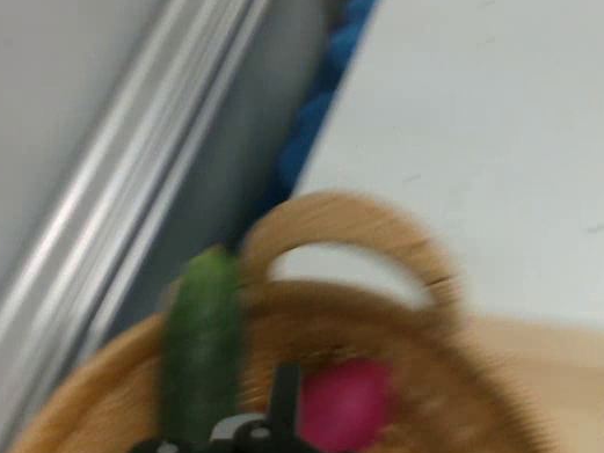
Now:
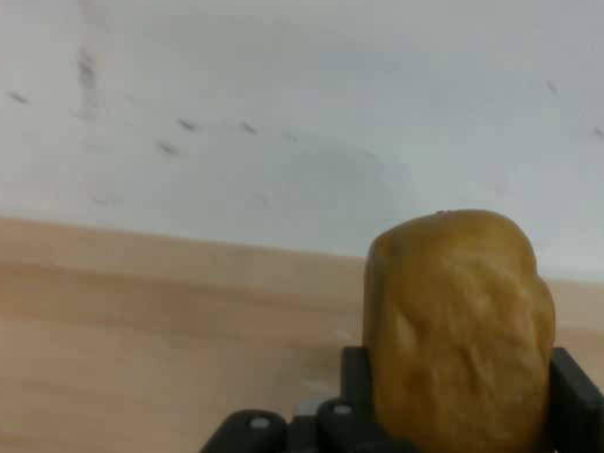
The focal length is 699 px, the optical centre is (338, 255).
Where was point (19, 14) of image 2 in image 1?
[576, 146]
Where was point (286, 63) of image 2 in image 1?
out of view
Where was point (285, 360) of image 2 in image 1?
out of view
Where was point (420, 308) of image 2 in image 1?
out of view
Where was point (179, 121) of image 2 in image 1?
out of view
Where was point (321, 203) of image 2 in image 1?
out of view
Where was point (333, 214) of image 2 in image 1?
out of view
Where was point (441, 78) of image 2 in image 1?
out of view
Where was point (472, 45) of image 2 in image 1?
out of view
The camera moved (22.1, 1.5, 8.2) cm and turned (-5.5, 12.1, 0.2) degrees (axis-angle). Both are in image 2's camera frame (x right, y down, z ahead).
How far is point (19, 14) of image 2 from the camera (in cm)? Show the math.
Same point in image 1: (576, 146)
Lens distortion: small
With the camera's turn undone = (576, 146) rotated by (5.5, -12.1, -0.2) degrees = (423, 82)
Parallax in x = 423 - 19 = 404 px
Pixels from centre = 423 - 338 = 85 px
Depth = (focal length * move right - pixels from centre * move ahead) / parallax = (699 * 22.1 - 85 * 8.2) / 404 = (15447.9 - 697) / 404 = 14750.9 / 404 = 36.5 cm
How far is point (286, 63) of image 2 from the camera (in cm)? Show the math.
Same point in image 1: out of view, so can't triangulate
Depth ~ 36.5 cm
